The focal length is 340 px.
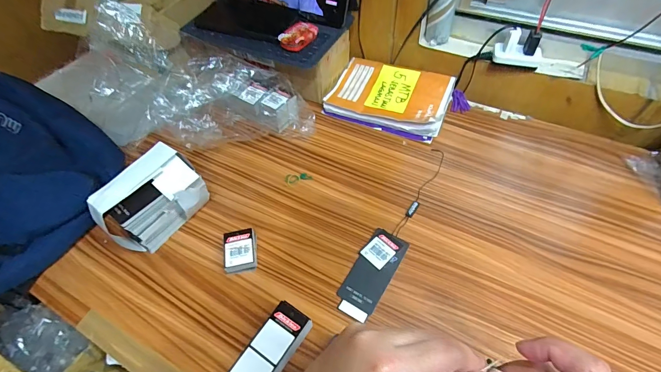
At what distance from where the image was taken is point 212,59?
50.7 cm

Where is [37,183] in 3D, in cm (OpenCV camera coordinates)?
(-38.8, -0.3, 45.5)

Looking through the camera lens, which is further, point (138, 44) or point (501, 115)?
point (501, 115)

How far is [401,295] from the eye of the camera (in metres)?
0.42

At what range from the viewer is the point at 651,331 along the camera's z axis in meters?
0.38

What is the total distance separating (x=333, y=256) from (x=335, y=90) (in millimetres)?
323

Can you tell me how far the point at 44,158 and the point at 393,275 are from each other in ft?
1.70

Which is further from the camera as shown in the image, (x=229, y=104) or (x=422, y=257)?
(x=229, y=104)

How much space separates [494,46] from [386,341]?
54.8 cm

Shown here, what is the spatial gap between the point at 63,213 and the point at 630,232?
2.469ft

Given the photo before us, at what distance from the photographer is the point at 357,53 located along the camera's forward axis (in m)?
0.67

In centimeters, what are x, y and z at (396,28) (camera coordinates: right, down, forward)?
(12.0, -28.3, 61.1)

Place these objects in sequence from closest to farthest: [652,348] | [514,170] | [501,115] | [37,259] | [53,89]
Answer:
1. [652,348]
2. [37,259]
3. [514,170]
4. [501,115]
5. [53,89]

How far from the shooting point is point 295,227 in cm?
48.6

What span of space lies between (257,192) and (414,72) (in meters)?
0.36

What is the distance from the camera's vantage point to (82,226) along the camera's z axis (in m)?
0.48

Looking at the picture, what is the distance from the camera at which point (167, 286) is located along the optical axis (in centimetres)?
44.4

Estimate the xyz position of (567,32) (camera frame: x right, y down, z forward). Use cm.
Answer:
(37.5, -24.3, 53.6)

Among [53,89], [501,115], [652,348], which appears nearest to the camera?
[652,348]

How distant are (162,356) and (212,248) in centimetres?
13.8

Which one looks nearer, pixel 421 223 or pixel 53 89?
pixel 421 223

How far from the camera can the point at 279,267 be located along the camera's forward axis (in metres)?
0.45

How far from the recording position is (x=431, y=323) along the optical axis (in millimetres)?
394
